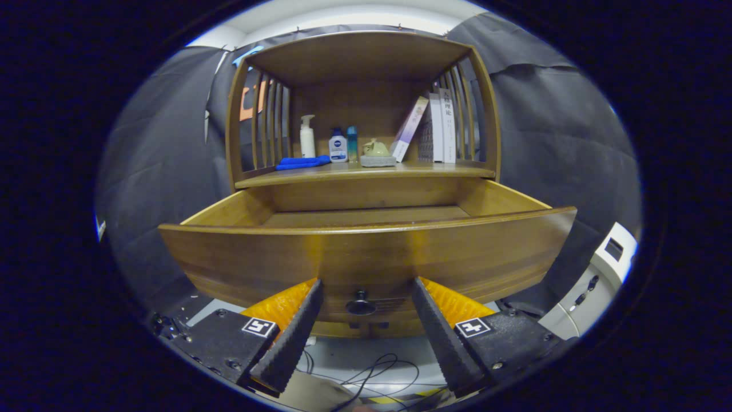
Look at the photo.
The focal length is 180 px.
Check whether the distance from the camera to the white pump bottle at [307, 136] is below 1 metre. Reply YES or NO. YES
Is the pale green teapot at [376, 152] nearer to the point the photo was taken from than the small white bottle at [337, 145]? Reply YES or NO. YES
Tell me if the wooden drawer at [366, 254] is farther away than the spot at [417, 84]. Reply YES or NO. NO
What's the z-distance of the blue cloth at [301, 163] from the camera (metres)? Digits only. 0.50
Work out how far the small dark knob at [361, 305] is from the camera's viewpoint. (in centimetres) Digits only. 13
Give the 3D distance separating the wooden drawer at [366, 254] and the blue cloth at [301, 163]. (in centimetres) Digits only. 46
